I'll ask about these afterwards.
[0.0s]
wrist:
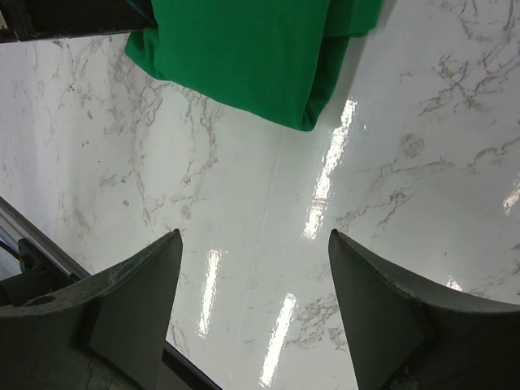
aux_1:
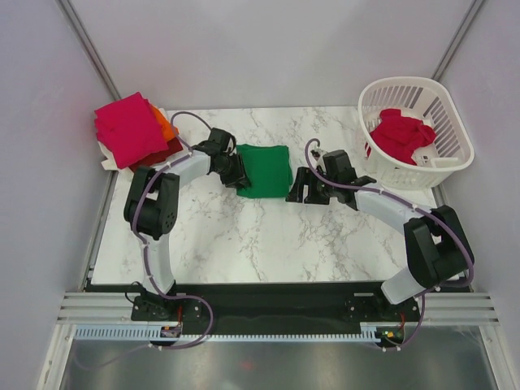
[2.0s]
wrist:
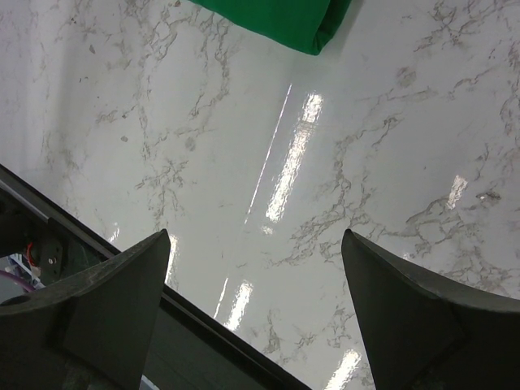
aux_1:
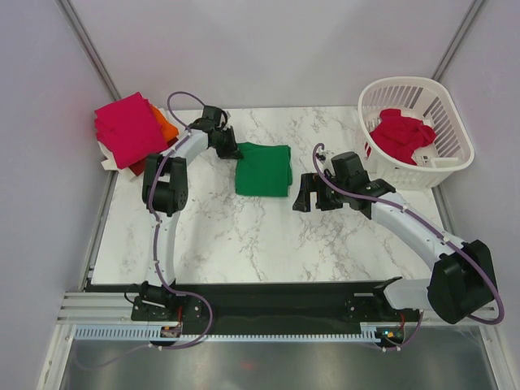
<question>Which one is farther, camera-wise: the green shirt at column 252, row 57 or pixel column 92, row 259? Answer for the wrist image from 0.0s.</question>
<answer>Pixel column 92, row 259.</answer>
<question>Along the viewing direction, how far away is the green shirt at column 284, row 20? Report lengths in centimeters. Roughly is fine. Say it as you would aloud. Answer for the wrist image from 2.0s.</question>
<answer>Twenty-one centimetres.</answer>
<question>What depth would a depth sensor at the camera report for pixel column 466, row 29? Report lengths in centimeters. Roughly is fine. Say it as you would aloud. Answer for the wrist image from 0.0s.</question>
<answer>Fifteen centimetres.</answer>
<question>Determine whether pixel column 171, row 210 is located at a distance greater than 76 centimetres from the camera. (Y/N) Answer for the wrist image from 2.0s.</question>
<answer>N.</answer>
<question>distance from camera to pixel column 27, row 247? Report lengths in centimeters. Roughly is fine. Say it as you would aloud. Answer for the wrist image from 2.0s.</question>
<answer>Forty-six centimetres.</answer>
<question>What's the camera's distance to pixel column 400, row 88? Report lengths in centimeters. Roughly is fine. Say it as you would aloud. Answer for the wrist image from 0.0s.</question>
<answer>Seventeen centimetres.</answer>
